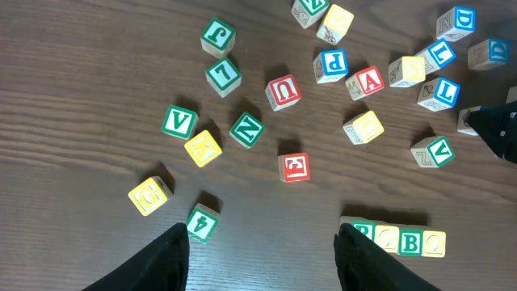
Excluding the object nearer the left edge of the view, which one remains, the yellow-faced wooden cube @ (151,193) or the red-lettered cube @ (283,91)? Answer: the red-lettered cube
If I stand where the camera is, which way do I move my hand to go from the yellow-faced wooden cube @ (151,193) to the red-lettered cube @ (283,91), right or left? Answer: right
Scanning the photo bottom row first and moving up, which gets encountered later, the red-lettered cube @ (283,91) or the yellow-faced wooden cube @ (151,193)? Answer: the red-lettered cube
